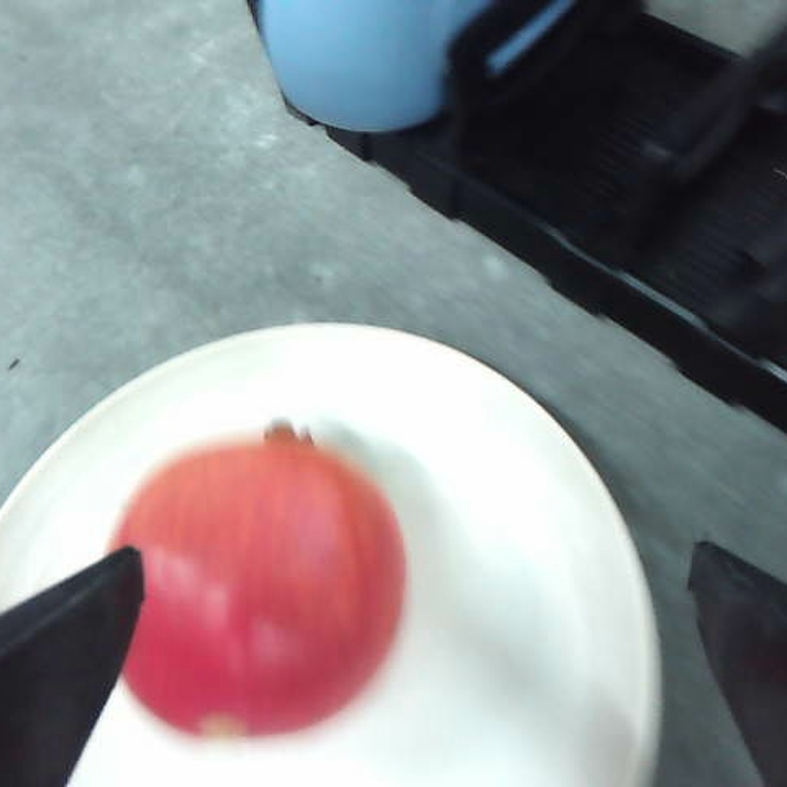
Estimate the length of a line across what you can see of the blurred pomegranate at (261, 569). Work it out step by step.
Actual span ≈ 7.0 cm
Edges: (252, 442), (273, 733)
Apparent span = sqrt((273 - 252)^2 + (733 - 442)^2) = 292 px
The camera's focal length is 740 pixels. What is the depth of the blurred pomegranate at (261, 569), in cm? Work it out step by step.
Depth = focal length * actual span / apparent span = 740 * 7.0 / 292 = 17.7 cm
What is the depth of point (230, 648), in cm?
16.1
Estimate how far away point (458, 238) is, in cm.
28.4
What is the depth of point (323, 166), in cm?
30.9
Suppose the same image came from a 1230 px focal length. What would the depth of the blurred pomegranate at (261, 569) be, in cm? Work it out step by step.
Depth = focal length * actual span / apparent span = 1230 * 7.0 / 292 = 29.5 cm
